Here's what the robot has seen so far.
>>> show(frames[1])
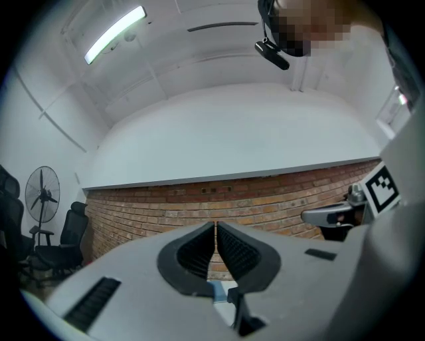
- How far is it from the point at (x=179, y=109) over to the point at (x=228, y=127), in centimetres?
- Best guess: 82.2 cm.
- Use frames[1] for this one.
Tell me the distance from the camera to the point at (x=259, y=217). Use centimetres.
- I'd estimate 59.5 cm.
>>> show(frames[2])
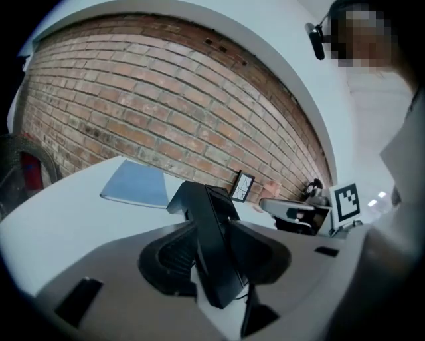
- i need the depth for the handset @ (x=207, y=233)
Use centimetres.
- The camera is 11.8 cm from the handset @ (x=207, y=233).
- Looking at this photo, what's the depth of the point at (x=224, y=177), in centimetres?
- Roughly 47.5 cm from the viewpoint.
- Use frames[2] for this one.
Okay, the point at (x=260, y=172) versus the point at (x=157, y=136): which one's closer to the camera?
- The point at (x=157, y=136) is closer.
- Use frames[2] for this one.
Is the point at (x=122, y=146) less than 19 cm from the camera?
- No
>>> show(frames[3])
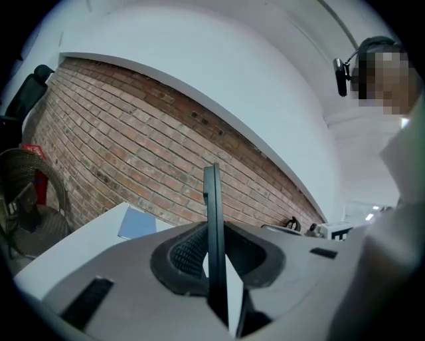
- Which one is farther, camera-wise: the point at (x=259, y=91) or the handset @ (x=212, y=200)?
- the point at (x=259, y=91)
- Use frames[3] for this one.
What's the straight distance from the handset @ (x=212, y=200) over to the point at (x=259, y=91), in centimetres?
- It's about 77.9 cm.
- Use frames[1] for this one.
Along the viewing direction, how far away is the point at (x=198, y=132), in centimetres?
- The point at (x=198, y=132) sits about 86.8 cm away.
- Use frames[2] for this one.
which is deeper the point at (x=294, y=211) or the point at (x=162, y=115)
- The point at (x=162, y=115) is more distant.
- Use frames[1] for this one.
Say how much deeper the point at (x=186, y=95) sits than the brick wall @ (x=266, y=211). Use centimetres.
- Estimated 80.2 cm.
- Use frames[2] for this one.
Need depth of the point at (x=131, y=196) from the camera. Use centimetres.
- It's 18.0 cm away.
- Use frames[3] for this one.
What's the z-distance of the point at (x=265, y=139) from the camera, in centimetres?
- Close to 54.0 cm.
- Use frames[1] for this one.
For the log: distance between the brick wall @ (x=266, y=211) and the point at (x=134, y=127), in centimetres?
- Straight line: 199.8 cm.
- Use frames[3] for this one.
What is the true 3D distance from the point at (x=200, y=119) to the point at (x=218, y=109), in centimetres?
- Roughly 13.0 cm.
